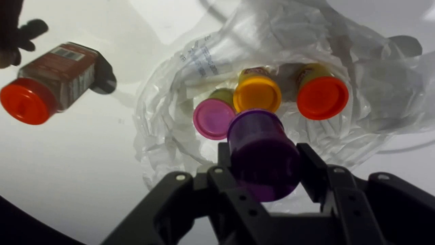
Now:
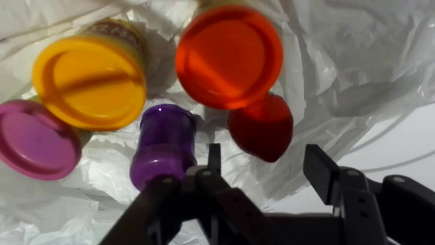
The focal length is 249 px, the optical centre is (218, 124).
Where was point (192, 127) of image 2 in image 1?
[278, 124]
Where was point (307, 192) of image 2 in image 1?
hidden
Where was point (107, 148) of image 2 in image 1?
hidden
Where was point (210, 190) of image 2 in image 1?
on the gripper
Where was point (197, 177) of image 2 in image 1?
on the gripper
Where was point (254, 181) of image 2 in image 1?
hidden
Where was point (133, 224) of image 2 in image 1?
on the gripper
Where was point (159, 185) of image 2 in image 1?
on the gripper
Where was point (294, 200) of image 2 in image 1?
hidden
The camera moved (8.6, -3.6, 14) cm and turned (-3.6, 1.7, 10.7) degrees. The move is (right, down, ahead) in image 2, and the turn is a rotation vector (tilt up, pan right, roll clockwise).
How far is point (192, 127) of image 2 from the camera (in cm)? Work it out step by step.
Same point in image 1: (278, 124)
Lens distortion: small
With the camera's turn undone = (278, 124) rotated by (3.6, -1.7, -10.7) degrees = (268, 98)
Parallax in x = 268 - 192 = 76 px
Pixels from centre = 268 - 218 = 50 px
Depth = (focal length × move right - pixels from centre × move ahead) / parallax = (249 × 8.6 - 50 × 14) / 76 = (2141.4 - 700) / 76 = 1441.4 / 76 = 19.0 cm
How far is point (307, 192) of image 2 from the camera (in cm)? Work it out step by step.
Same point in image 1: hidden, so can't triangulate
Depth ≈ 27.8 cm
